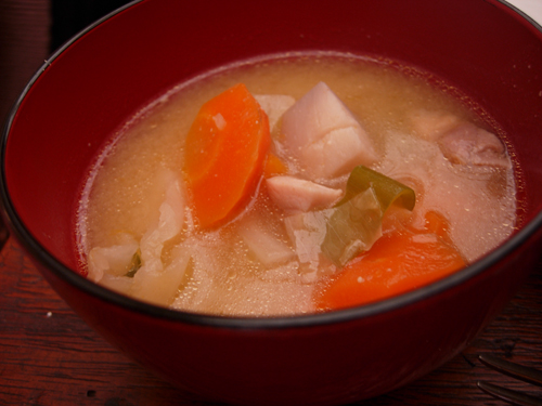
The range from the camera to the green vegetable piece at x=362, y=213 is 16.2 centimetres.
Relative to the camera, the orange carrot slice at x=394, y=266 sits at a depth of 15.5 centimetres.
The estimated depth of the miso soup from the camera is 17.4 centimetres.
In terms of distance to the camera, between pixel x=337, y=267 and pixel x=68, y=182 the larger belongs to pixel x=68, y=182.
